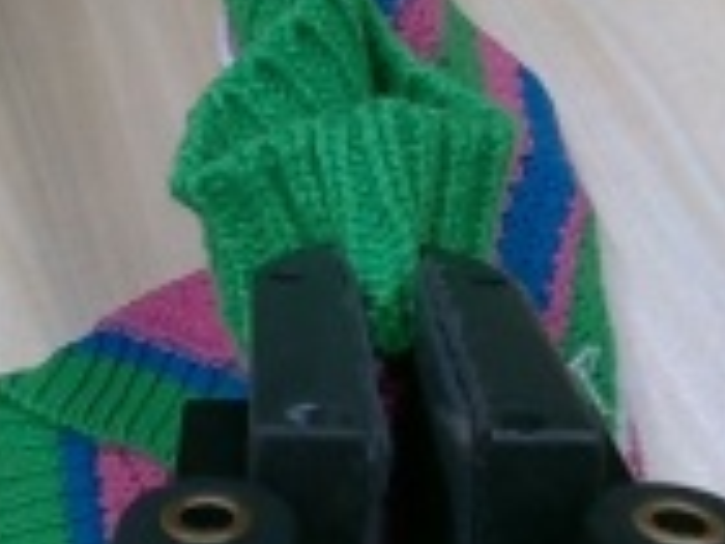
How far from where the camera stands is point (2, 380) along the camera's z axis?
232mm

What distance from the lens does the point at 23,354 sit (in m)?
0.241

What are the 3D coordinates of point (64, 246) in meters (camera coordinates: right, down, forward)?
(-0.069, -0.006, 0.255)

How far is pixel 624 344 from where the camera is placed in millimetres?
240

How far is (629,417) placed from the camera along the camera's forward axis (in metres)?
0.231

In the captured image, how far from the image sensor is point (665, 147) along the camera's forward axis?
265 mm

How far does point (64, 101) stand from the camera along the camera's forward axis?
0.277 m

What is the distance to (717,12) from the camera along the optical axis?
28.5 cm

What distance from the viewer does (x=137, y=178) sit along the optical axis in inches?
10.40

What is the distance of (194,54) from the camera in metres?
0.283
